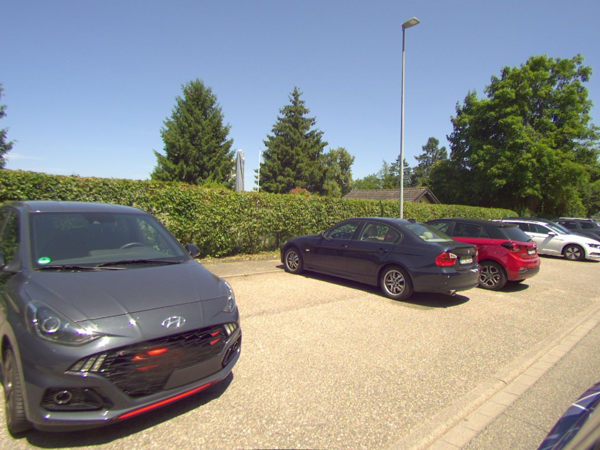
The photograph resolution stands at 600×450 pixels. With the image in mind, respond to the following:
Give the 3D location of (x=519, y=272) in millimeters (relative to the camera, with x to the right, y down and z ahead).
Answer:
(4577, 949, 7965)

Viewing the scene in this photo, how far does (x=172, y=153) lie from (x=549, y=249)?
92.8 ft

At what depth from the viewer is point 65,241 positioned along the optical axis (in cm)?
383

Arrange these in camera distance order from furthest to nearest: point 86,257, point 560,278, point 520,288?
point 560,278 > point 520,288 > point 86,257

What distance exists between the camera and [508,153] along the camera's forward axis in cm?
2984

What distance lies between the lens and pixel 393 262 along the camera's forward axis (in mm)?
7123

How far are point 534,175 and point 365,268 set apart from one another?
27241mm

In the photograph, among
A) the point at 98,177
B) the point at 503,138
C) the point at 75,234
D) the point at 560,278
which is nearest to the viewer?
the point at 75,234

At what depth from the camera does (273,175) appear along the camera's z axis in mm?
31308

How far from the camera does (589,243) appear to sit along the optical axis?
14.9 meters

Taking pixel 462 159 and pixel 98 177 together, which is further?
pixel 462 159

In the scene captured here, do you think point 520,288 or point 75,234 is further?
point 520,288

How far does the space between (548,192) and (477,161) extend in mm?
6498

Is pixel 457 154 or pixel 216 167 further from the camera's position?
pixel 457 154

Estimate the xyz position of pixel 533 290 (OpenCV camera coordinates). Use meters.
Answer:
(5.08, 1.37, 8.36)

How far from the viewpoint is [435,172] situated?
1554 inches

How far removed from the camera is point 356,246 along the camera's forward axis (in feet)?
24.3

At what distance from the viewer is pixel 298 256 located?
871 cm

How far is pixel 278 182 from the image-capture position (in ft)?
102

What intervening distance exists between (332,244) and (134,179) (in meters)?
4.83

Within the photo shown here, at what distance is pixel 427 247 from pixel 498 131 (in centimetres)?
3086

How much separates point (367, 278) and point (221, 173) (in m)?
26.2

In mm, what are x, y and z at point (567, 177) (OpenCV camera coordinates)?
(20357, -3525, 29217)
